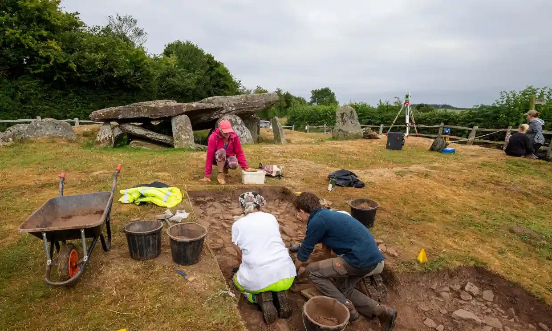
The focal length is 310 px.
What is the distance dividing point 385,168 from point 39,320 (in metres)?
8.54

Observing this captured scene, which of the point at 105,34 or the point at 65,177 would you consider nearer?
the point at 65,177

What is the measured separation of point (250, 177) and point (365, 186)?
263 centimetres

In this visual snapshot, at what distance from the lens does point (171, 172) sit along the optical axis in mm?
7504

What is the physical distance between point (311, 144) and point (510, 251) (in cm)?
1091

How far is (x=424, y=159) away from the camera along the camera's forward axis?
1120cm

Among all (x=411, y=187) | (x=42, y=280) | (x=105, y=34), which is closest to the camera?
(x=42, y=280)

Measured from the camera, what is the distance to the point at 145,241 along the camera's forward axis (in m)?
3.51

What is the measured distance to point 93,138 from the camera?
12664 millimetres

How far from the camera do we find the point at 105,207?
3775 mm

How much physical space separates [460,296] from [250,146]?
974 cm

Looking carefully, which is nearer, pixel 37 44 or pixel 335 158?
pixel 335 158

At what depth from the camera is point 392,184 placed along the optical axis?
24.1 ft

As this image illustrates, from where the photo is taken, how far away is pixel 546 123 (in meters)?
12.9

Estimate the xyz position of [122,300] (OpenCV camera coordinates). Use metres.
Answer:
(-1.44, 1.27, 2.92)

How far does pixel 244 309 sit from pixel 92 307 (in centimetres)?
142

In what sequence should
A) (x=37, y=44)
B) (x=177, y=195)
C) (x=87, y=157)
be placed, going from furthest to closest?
1. (x=37, y=44)
2. (x=87, y=157)
3. (x=177, y=195)

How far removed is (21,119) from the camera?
14.3 metres

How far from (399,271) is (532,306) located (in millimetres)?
1390

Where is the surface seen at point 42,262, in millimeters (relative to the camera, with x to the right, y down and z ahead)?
(-2621, 1089, 3516)

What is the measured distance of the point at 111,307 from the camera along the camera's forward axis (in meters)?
2.82

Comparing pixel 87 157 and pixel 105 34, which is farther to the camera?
pixel 105 34

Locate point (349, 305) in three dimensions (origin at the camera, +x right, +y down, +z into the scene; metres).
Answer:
(0.78, 1.49, 3.31)
